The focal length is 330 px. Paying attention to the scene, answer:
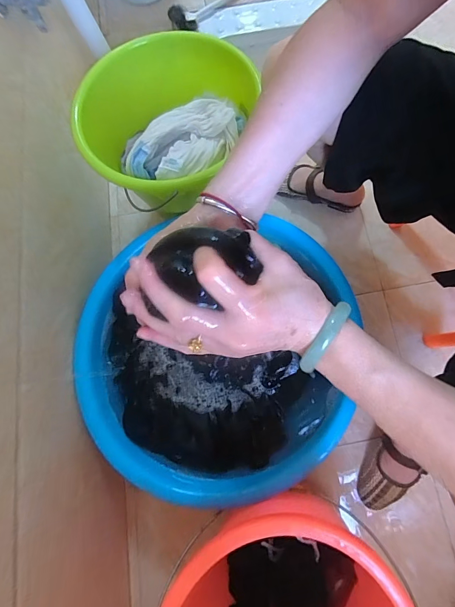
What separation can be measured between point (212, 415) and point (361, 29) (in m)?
0.565

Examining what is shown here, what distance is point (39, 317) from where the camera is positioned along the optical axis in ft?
1.854

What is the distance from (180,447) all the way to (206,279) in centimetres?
46.8

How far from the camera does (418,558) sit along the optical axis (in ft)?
2.101

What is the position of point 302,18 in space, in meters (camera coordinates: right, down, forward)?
(0.233, -0.882, 0.889)

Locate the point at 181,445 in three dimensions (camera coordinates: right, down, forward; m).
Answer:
(-0.066, 0.228, 0.604)

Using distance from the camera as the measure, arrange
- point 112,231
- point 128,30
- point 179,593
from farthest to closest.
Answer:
point 128,30
point 112,231
point 179,593

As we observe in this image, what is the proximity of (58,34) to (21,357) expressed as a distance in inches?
26.57

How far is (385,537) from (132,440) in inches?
20.32

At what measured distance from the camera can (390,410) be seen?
24.1 cm

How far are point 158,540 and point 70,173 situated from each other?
2.445 feet

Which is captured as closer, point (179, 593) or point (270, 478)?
point (179, 593)

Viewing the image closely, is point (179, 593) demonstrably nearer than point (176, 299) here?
No

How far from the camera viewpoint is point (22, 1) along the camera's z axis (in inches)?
21.05

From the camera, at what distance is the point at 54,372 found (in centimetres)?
59.1

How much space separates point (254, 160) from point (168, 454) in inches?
19.98

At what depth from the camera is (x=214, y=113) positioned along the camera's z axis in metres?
0.546

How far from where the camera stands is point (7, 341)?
503mm

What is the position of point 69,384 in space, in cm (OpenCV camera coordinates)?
(-25.3, 12.5, 61.9)

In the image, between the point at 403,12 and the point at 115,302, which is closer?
the point at 403,12

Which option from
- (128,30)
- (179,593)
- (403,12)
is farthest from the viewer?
(128,30)

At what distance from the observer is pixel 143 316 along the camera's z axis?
26.0cm

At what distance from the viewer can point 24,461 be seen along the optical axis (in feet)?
1.674
